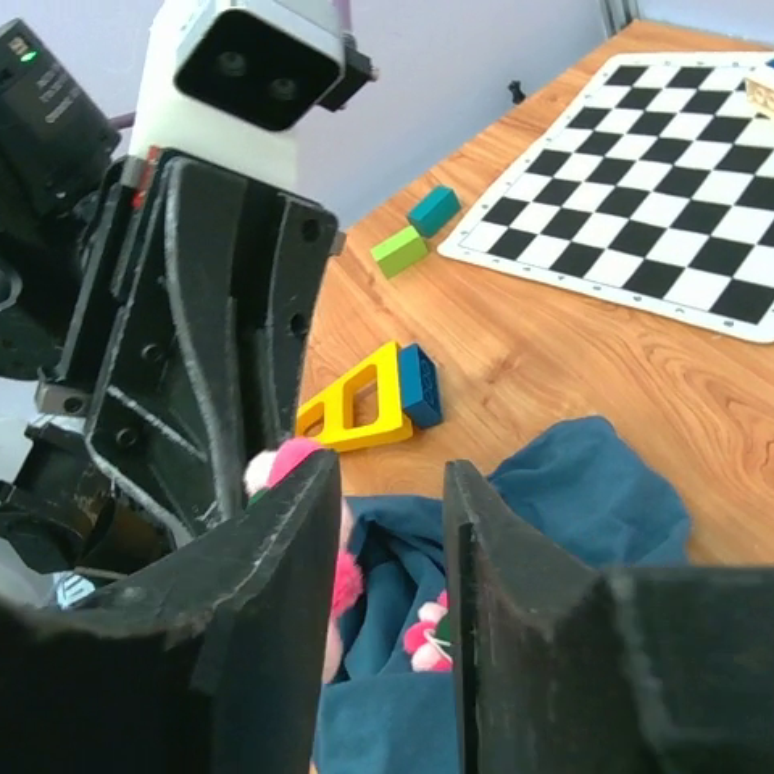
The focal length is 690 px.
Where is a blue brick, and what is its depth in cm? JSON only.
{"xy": [421, 403], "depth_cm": 52.7}
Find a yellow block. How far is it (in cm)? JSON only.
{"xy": [326, 410], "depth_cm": 57.8}
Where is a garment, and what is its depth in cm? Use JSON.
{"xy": [578, 484], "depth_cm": 42.4}
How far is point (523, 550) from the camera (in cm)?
9.0
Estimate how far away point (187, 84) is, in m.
0.21
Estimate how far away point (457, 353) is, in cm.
58.6
